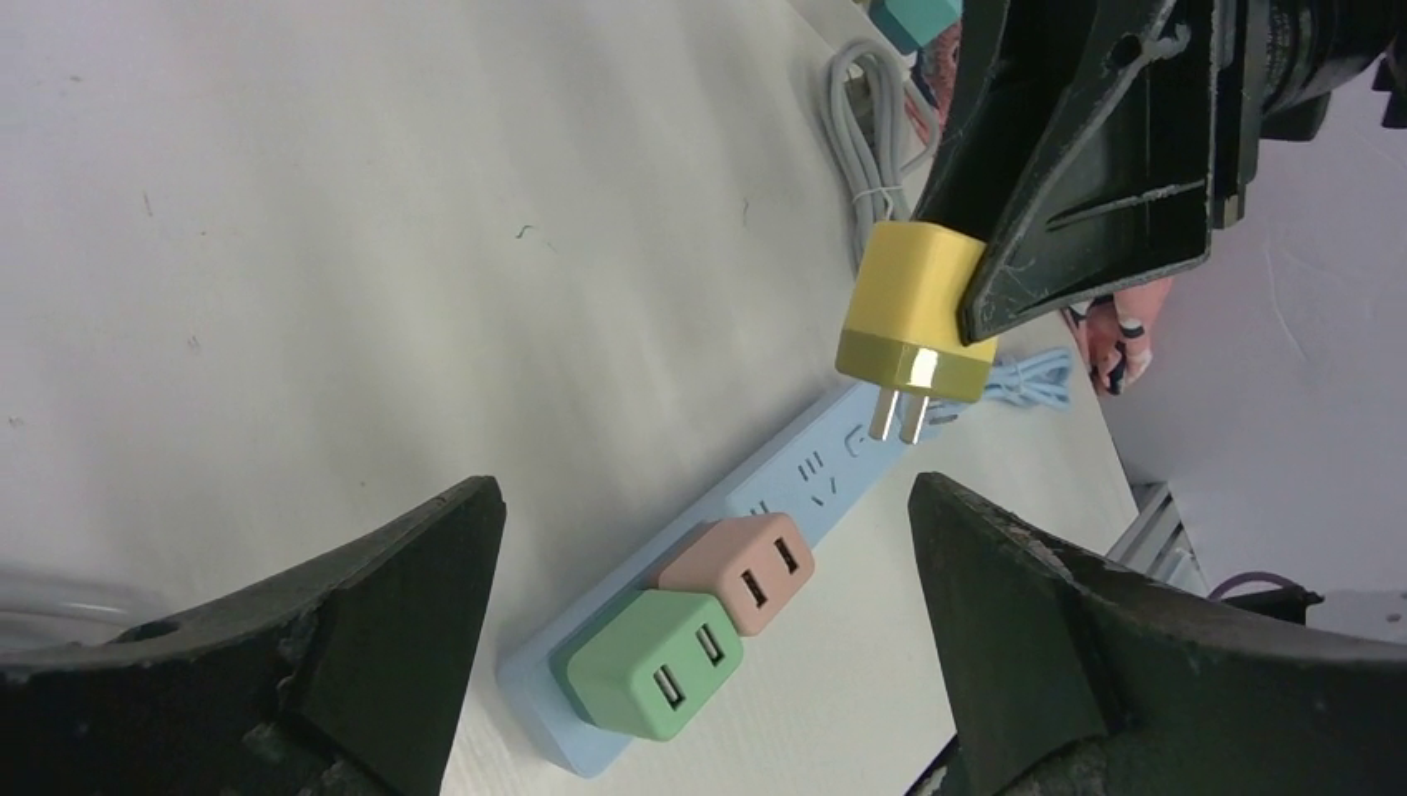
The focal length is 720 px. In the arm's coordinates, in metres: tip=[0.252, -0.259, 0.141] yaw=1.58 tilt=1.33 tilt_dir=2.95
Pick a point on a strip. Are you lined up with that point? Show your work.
Strip: at (825, 470)
Where the gripper would land if lowered straight down: (467, 566)
Error right in the image ≈ 0.145 m
Error up in the image ≈ 0.052 m
Image right, in the arm's axes = (cos(yaw), sin(yaw)) = (cos(1.58), sin(1.58)) = (-0.009, 1.000)
Image up, in the arm's axes = (-sin(yaw), cos(yaw)) = (-1.000, -0.009)
Move = error right × image right + error up × image up = 0.145 × (-0.009, 1.000) + 0.052 × (-1.000, -0.009) = (-0.053, 0.145) m
Goal = tip + move = (0.252, -0.259) + (-0.053, 0.145) = (0.199, -0.114) m
Length of the move = √((-0.053)² + 0.145²) = 0.154 m
Lined up (within 0.02 m)? 0.154 ≥ 0.02, so no
